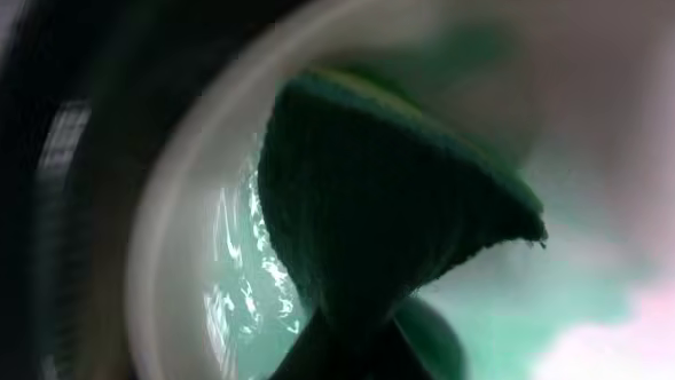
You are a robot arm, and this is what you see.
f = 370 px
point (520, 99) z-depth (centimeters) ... 9.6
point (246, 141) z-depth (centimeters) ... 10.7
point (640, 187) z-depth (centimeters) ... 9.7
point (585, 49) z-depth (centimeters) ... 9.0
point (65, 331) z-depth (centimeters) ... 12.5
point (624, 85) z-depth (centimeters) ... 9.0
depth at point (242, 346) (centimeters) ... 12.6
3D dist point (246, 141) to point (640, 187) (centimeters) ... 10.9
